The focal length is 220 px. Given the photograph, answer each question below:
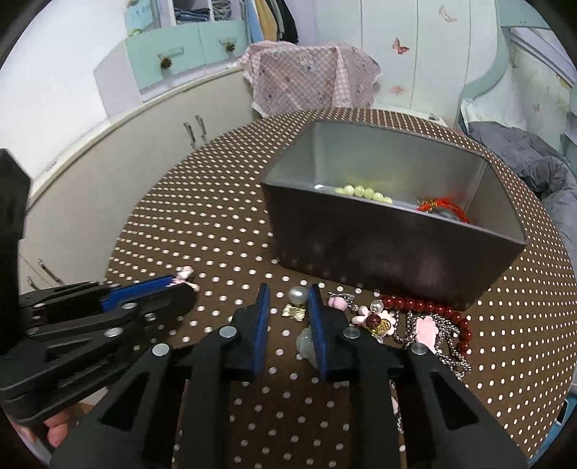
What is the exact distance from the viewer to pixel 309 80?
84.1 centimetres

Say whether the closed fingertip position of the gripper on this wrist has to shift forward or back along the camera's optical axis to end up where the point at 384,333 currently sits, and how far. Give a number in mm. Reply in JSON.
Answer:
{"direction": "back", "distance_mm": 24}

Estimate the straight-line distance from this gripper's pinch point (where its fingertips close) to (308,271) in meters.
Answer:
0.022

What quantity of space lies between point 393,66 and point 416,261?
169.9cm

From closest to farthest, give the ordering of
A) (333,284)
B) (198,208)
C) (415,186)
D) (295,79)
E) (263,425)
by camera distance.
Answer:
(263,425) < (333,284) < (415,186) < (198,208) < (295,79)

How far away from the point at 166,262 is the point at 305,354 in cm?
12.9

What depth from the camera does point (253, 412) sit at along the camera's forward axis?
8.9 centimetres

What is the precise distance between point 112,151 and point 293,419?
729 millimetres

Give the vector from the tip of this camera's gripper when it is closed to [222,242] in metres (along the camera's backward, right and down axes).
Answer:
(-0.042, -0.052, -0.031)

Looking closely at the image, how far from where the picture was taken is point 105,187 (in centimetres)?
48.2

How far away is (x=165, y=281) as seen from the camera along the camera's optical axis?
0.129 m

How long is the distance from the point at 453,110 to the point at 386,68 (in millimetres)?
579

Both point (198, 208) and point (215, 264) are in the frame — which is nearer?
point (215, 264)

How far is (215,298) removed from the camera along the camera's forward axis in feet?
0.454

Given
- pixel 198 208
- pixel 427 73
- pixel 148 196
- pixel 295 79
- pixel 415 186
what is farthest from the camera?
pixel 427 73

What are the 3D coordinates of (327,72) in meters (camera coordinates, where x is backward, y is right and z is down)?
(-0.781, 0.176, -0.719)

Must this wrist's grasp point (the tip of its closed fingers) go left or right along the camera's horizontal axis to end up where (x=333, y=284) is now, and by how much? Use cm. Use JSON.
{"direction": "right", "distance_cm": 2.8}

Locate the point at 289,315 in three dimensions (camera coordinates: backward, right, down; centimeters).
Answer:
(-12.6, 0.1, 4.7)

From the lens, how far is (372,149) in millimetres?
155

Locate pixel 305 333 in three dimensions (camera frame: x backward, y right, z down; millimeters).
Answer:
(-113, 10, 53)

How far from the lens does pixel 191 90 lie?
2.140 feet

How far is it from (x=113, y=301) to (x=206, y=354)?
0.298 feet

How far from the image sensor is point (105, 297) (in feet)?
0.336

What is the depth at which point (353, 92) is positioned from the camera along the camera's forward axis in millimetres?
883

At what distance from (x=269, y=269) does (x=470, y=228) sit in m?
0.123

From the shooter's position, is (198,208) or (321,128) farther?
(198,208)
